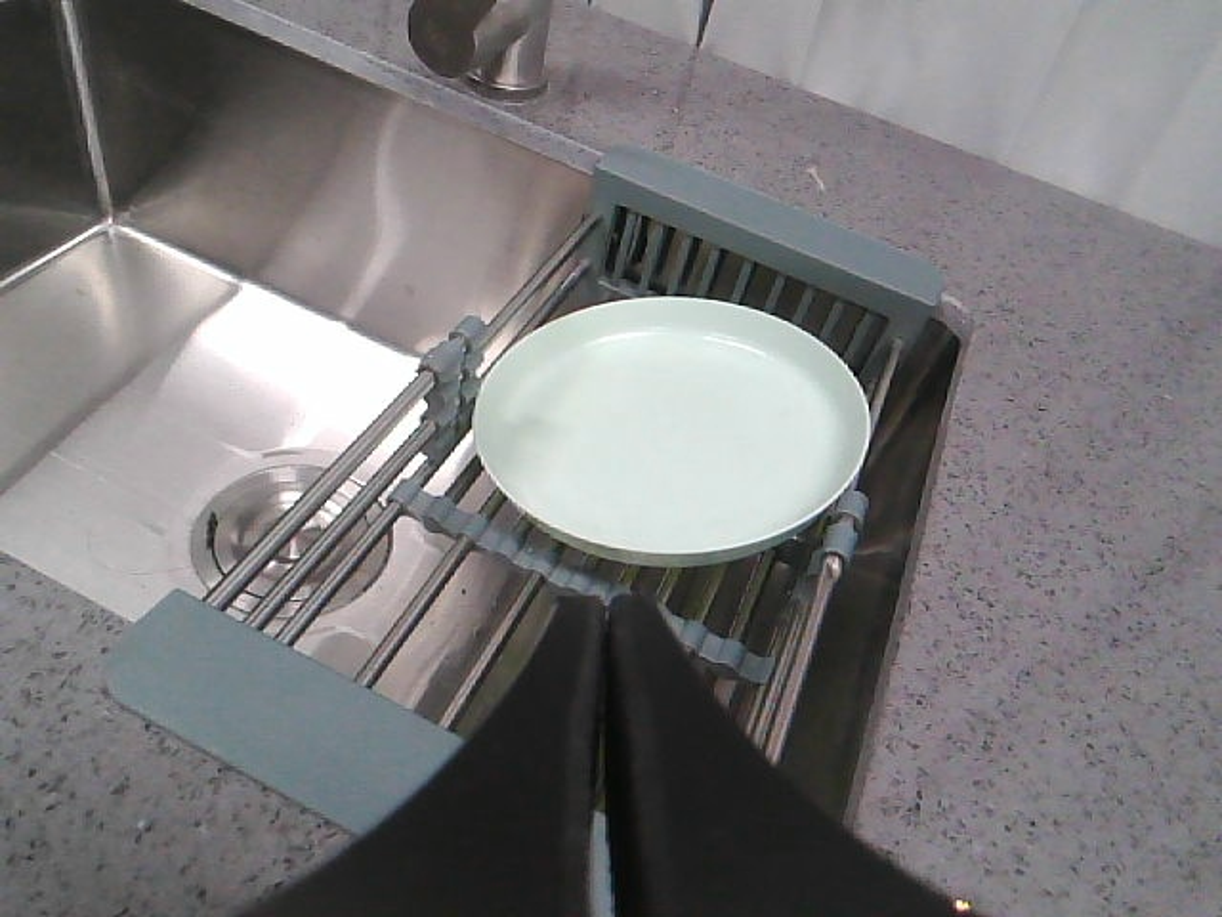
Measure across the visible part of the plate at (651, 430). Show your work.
Actual size ~ 17.6 cm
Endpoints: (474, 430), (869, 430)
Size in pixels = 869 - 474 = 395 px
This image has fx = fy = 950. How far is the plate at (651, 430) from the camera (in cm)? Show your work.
Distance = focal length * actual size / size in pixels = 950 * 17.6 / 395 = 42.3 cm
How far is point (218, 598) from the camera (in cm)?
29.7
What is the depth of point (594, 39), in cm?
61.4
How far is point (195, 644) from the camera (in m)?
0.274
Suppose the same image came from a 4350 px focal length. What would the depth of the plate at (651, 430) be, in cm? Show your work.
Distance = focal length * actual size / size in pixels = 4350 * 17.6 / 395 = 193.8 cm
